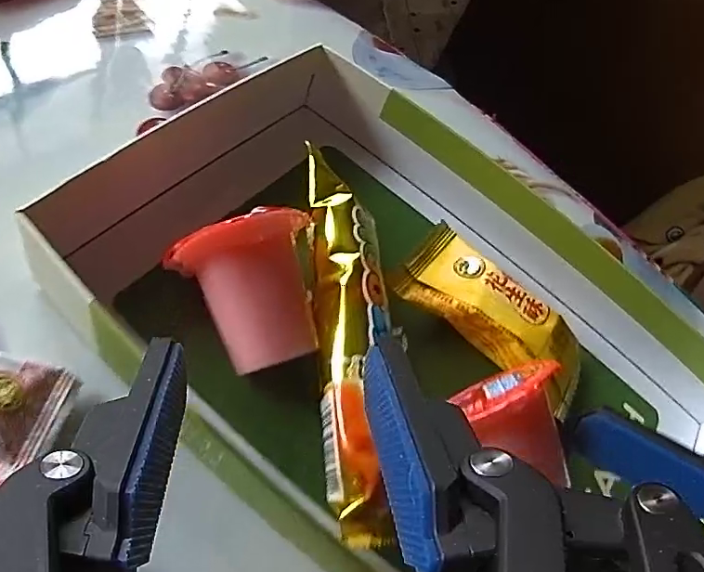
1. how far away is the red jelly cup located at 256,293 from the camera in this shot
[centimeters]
16.1
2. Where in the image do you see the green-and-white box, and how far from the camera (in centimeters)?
470,154, 22.0 cm
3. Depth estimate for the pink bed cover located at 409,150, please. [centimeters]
pink bed cover not visible
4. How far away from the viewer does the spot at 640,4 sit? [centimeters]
72.4
